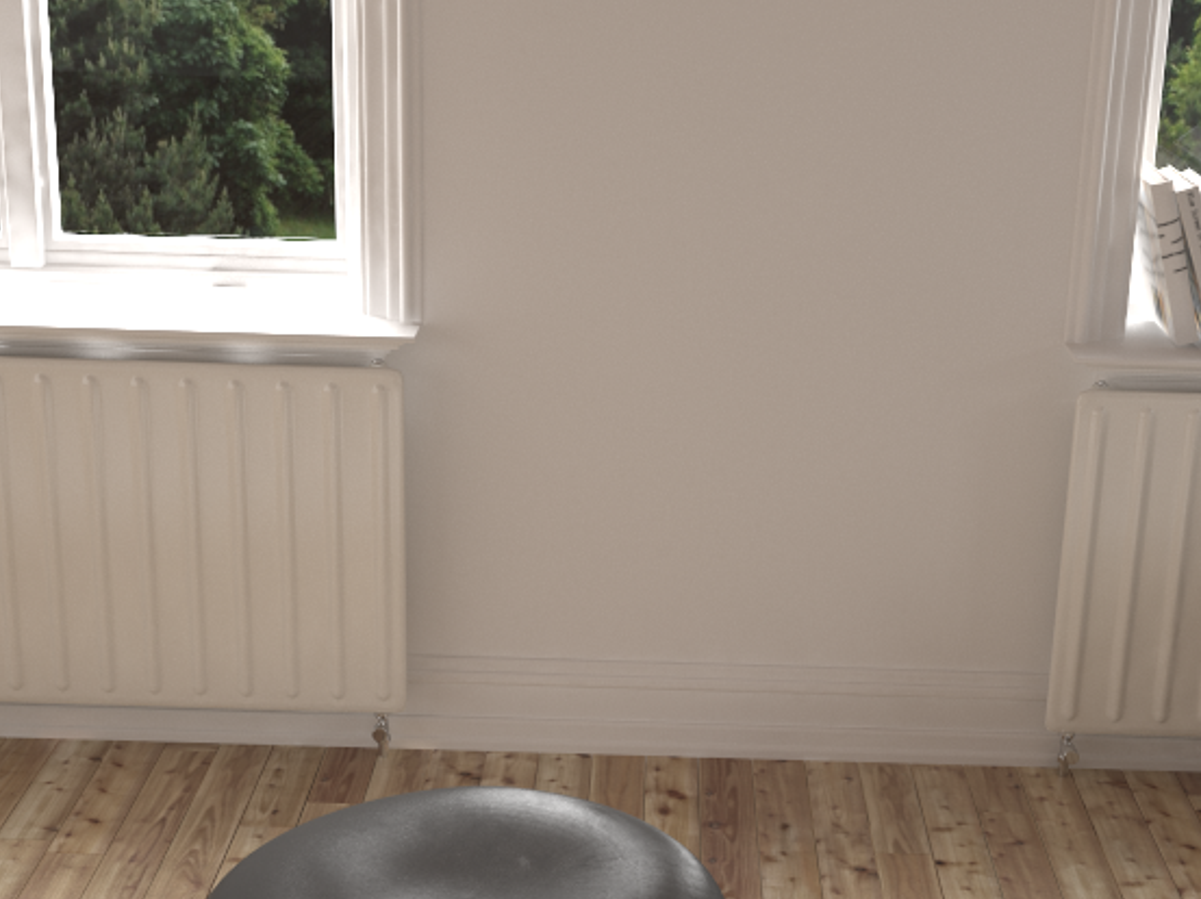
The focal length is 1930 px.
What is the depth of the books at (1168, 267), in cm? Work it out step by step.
Edges: (1147, 167), (1183, 346)
Physical size ≈ 26.5 cm
Size in pixels = √((1183 − 1147)² + (346 − 167)²) = 183 px
Distance = focal length × physical size / size in pixels = 1930 × 26.5 / 183 = 279.5 cm
